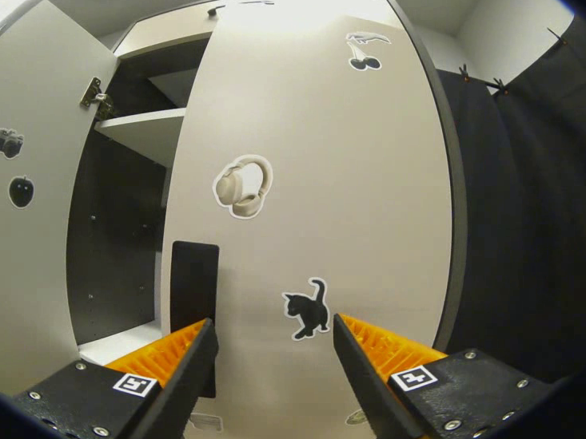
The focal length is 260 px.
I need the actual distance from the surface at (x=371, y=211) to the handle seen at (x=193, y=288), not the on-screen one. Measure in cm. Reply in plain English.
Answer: The distance of the surface at (x=371, y=211) from the handle seen at (x=193, y=288) is about 15.6 cm.
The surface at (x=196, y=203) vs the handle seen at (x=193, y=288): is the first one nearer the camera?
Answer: No.
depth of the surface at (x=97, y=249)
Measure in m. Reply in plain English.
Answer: The estimated depth of the surface at (x=97, y=249) from the camera is 0.354 m.
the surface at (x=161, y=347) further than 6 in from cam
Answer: No.
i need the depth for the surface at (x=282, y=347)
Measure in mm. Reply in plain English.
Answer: The camera sees the surface at (x=282, y=347) at a depth of 192 mm.
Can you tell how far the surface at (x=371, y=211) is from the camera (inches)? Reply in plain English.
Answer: From where the picture was taken, the surface at (x=371, y=211) is about 8.1 in away.
